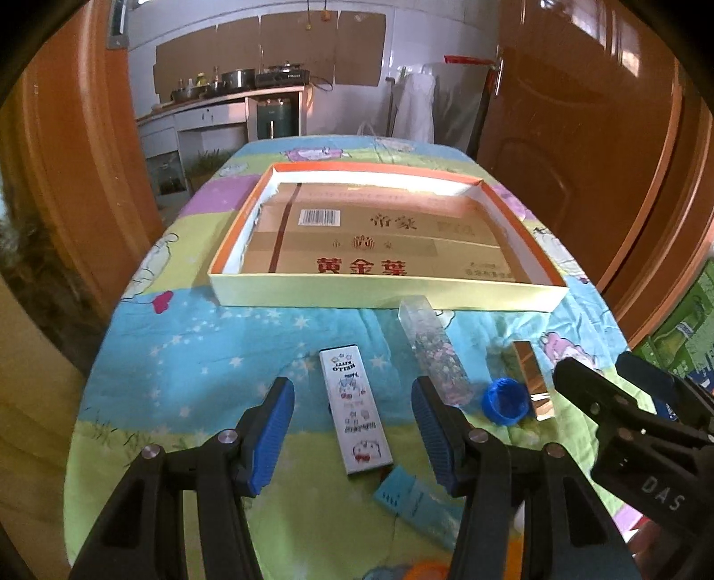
(1) What distance is the gold box at (531, 379) from the camera at? No need to be exact.
Solution: 149 mm
(2) Tell me the distance between the camera and the shallow yellow tray at (384, 292). No need to be exact.
Solution: 189 mm
(3) Compared with the point at (295, 299), is the teal box at (417, 502) closer to the camera? Write 1 for yes and 0 for no.
Solution: 1
(4) Guess how far the white cartoon-printed box at (356, 411) is from the lens. No need to be exact.
Solution: 143 mm
(5) I'd like the distance from the camera to the blue cap at (507, 404). No need to be exact.
Solution: 151 mm
(6) What distance separates the kitchen counter at (223, 100) from the camera? No need to be exact.
Solution: 1092 mm
(7) How far does the point at (253, 398) lie from the point of view of this shot? No need to be exact.
Solution: 151 mm
(8) camera to the point at (324, 106) distance pls
No need to be exact.
Solution: 1582 mm
